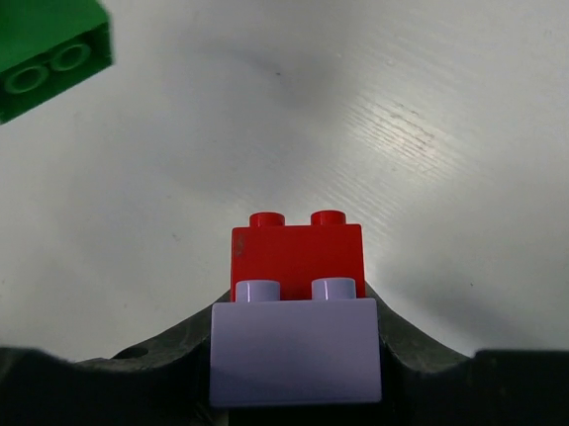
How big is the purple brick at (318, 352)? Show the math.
Real size ~ 3.5 cm
Edge pixels: (211, 356), (378, 350)
Size in pixels = sqrt((378 - 211)**2 + (356 - 350)**2) = 167 px
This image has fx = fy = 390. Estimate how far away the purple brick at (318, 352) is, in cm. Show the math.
Distance = focal length * real size / size in pixels = 390 * 3.5 / 167 = 8.2 cm
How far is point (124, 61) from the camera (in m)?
0.29
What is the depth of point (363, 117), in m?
0.22
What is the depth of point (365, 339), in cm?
8.4
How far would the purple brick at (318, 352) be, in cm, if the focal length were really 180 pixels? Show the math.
Distance = focal length * real size / size in pixels = 180 * 3.5 / 167 = 3.8 cm
